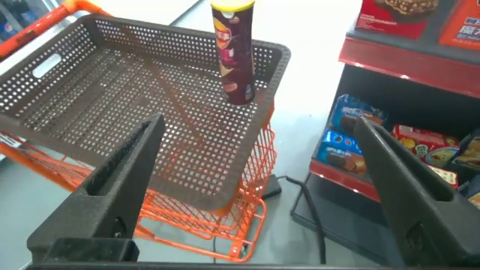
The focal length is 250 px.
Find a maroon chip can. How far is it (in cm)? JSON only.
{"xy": [230, 13], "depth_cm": 33.5}
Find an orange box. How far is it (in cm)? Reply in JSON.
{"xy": [460, 36], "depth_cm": 34.9}
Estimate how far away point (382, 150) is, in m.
0.102
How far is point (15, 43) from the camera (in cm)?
49.9
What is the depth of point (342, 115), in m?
0.686
